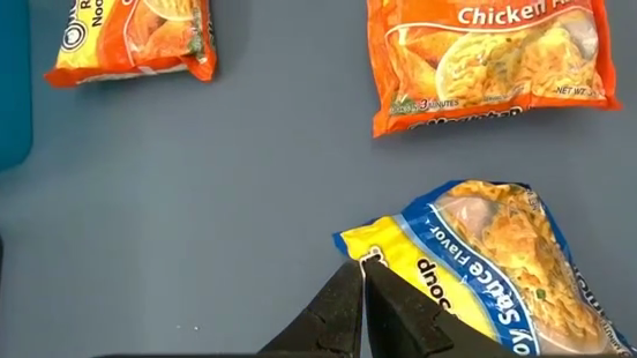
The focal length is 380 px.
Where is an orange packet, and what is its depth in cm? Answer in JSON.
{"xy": [132, 38], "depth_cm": 25.6}
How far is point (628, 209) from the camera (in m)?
0.207
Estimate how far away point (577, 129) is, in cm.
22.2
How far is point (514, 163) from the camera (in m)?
0.224
